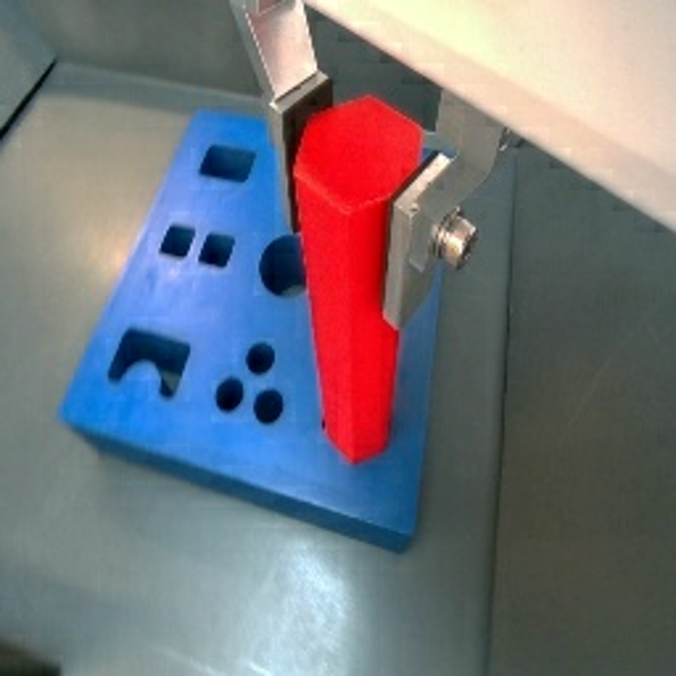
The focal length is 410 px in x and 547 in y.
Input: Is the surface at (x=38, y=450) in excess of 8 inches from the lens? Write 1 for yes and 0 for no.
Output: 1
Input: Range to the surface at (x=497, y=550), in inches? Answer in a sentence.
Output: The range from the camera to the surface at (x=497, y=550) is 10.1 inches.
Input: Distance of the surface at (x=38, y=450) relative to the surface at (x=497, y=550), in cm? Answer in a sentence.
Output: The surface at (x=38, y=450) lies at a distance from the surface at (x=497, y=550) of about 32.7 centimeters.
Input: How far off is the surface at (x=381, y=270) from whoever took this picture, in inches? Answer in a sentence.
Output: The z-distance from the camera to the surface at (x=381, y=270) is 4.9 inches.
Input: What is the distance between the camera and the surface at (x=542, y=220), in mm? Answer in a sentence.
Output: The estimated depth of the surface at (x=542, y=220) from the camera is 329 millimeters.
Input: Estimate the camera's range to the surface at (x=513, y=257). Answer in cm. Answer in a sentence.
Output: The distance from the camera to the surface at (x=513, y=257) is 34.2 centimeters.
